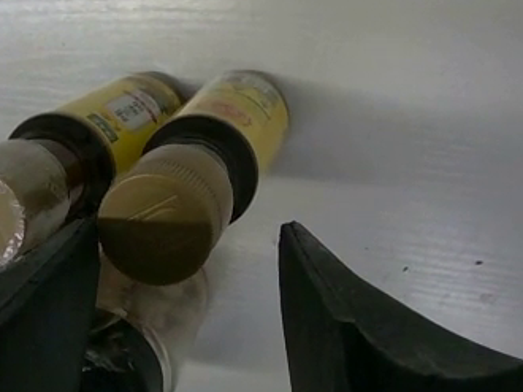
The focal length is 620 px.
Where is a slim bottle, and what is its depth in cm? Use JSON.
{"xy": [145, 327], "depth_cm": 22.5}
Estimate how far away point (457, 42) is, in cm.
26.1
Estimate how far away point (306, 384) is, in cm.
10.6
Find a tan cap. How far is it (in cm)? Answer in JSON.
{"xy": [167, 211], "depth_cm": 14.9}
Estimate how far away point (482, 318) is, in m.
0.28
